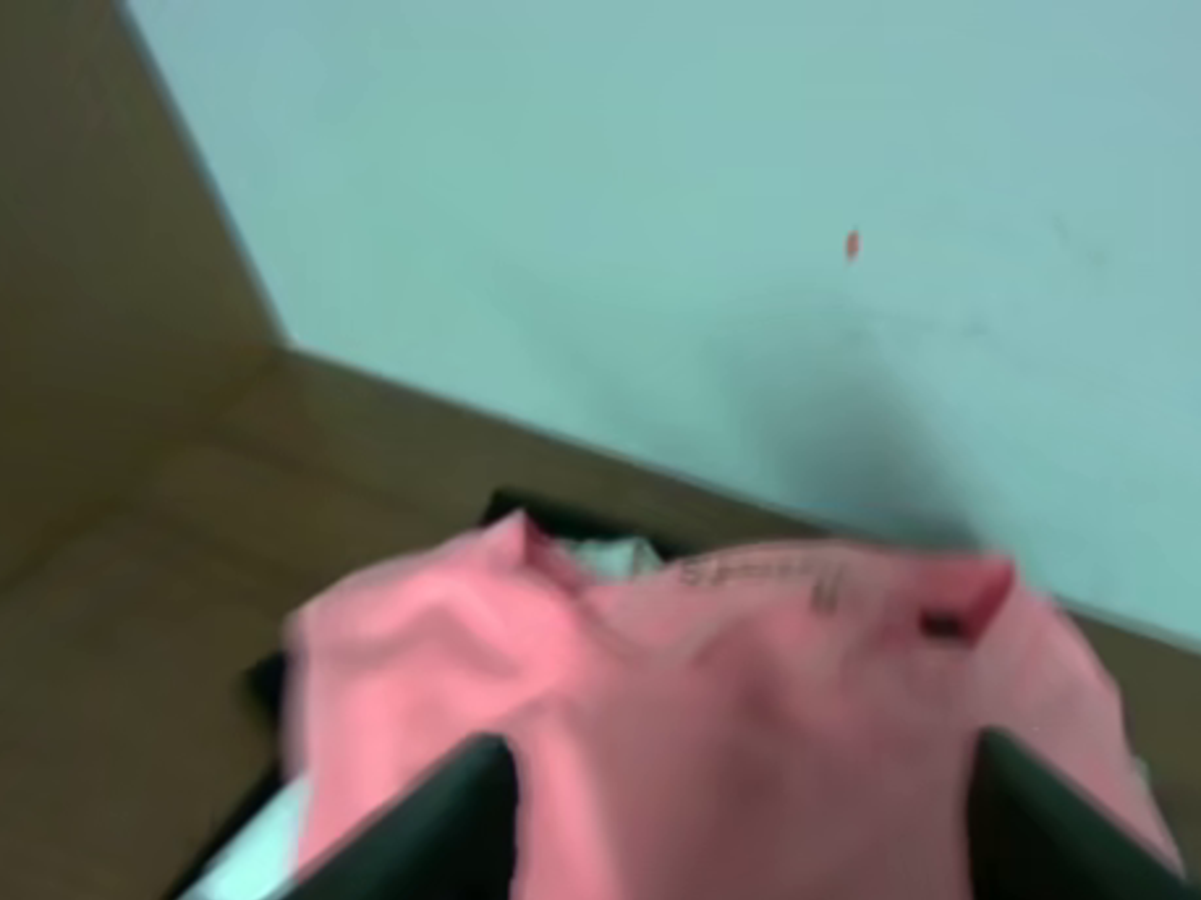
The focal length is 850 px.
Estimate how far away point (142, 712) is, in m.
0.368
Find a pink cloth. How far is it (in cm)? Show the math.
Pixel: (736, 715)
Opposite edges: (294, 729), (1121, 729)
Size in the image = 1121 - 294 = 827 px
Physical size ≈ 26.7 cm
Distance from the camera = focal length · physical size / size in the image = 850 · 26.7 / 827 = 27.4 cm
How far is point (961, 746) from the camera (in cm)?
25.6
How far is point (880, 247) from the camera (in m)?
0.324
